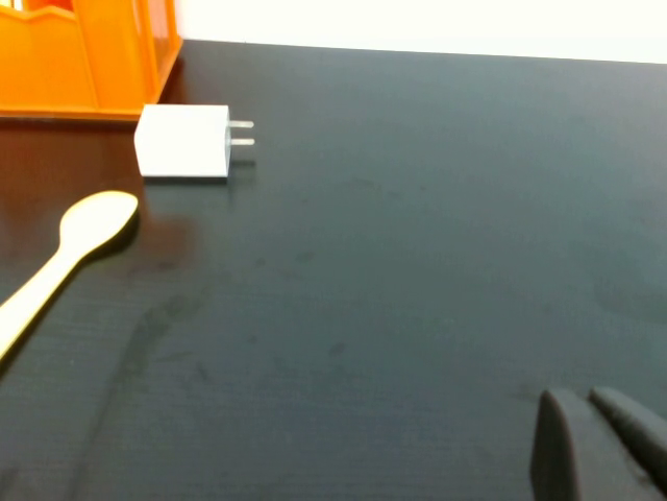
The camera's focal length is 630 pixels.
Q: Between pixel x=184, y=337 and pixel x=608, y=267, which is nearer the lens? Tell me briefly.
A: Of pixel x=184, y=337 and pixel x=608, y=267, the one nearer the lens is pixel x=184, y=337.
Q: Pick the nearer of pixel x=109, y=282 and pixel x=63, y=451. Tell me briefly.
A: Of pixel x=109, y=282 and pixel x=63, y=451, nearest the camera position is pixel x=63, y=451.
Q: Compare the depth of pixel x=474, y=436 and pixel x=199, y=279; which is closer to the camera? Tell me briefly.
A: Between pixel x=474, y=436 and pixel x=199, y=279, the lens is nearest to pixel x=474, y=436.
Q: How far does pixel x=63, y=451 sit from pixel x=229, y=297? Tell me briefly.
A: The estimated distance from pixel x=63, y=451 to pixel x=229, y=297 is 10.1 cm.
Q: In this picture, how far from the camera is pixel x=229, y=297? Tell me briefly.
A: The distance from the camera to pixel x=229, y=297 is 31.2 cm.
